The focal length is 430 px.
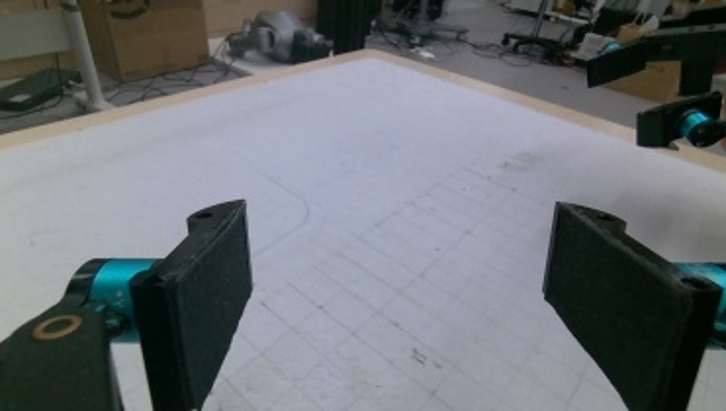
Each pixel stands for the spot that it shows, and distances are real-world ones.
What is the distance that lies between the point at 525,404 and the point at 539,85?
2.801 m

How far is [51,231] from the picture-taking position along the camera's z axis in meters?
0.250

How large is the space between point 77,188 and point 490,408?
29.2 cm

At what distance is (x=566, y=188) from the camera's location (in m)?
0.354

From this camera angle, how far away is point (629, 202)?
347 millimetres

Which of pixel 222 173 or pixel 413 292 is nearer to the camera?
pixel 413 292

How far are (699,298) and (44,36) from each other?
78.53 inches

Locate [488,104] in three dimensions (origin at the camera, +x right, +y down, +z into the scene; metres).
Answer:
(0.149, -0.121, 0.509)

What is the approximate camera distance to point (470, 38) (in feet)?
11.333

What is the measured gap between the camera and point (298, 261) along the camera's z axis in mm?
249

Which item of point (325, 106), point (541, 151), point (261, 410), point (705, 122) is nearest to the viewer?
point (261, 410)

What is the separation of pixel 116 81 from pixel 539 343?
2.381 m

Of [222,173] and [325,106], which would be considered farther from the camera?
[325,106]

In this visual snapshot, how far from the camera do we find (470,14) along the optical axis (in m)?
4.094

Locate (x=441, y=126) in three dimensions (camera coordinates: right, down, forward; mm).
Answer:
(81, -82, 441)

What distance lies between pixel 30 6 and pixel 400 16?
99.90 inches

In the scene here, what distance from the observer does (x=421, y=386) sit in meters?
0.189

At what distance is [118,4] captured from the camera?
74.73 inches

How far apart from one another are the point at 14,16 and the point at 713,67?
1917 millimetres

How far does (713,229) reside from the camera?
325mm

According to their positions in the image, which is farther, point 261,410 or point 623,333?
point 261,410

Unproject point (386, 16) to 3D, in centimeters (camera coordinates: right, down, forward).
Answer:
(18.3, -148.7, 333.4)

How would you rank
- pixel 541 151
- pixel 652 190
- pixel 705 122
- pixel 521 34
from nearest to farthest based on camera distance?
pixel 705 122, pixel 652 190, pixel 541 151, pixel 521 34
